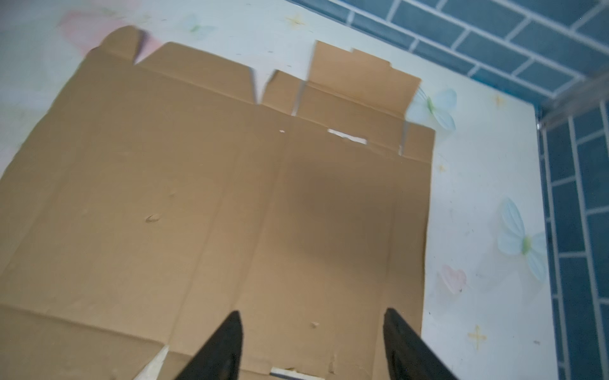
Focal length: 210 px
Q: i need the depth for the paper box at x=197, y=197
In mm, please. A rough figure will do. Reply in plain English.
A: The photo places the paper box at x=197, y=197 at a depth of 248 millimetres.
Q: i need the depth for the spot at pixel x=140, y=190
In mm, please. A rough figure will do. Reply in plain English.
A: The photo places the spot at pixel x=140, y=190 at a depth of 239 millimetres.
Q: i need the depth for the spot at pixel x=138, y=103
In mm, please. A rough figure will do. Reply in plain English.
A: The photo places the spot at pixel x=138, y=103 at a depth of 265 millimetres.
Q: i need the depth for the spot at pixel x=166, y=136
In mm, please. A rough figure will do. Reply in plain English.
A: The photo places the spot at pixel x=166, y=136 at a depth of 260 millimetres.
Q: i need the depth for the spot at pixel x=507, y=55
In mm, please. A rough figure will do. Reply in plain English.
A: The photo places the spot at pixel x=507, y=55 at a depth of 372 millimetres.
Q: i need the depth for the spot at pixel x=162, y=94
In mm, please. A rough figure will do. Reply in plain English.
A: The photo places the spot at pixel x=162, y=94 at a depth of 274 millimetres.
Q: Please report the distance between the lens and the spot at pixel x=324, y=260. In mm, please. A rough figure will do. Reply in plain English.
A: Judging by eye, the spot at pixel x=324, y=260 is 255 millimetres from the camera.
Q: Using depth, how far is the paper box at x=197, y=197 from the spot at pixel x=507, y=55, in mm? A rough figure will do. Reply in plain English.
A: A string stretched from the paper box at x=197, y=197 to the spot at pixel x=507, y=55 would measure 540 millimetres.
